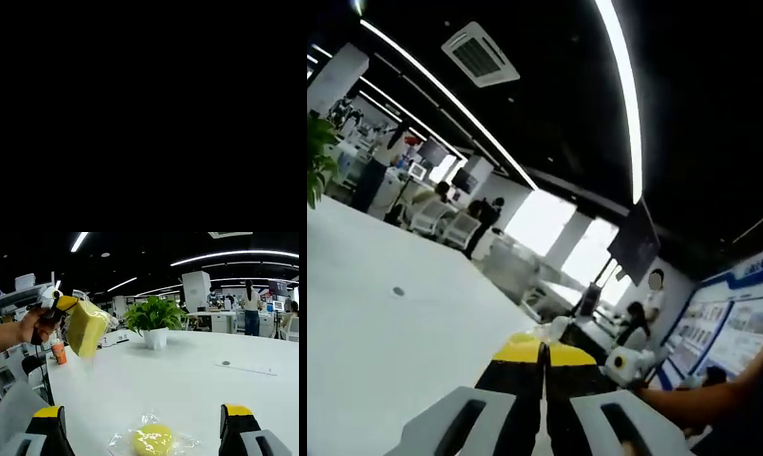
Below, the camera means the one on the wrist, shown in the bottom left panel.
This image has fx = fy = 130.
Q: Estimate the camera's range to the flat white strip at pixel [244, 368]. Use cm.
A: Roughly 42.7 centimeters.
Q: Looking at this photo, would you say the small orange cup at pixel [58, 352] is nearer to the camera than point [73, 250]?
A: yes
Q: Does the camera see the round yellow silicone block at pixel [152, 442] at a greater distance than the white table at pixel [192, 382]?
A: no
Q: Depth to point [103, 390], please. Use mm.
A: Point [103, 390] sits about 431 millimeters away.
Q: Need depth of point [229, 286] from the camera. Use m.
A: Close to 5.404 meters.
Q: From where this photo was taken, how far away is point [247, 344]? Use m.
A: Maybe 0.654 meters.
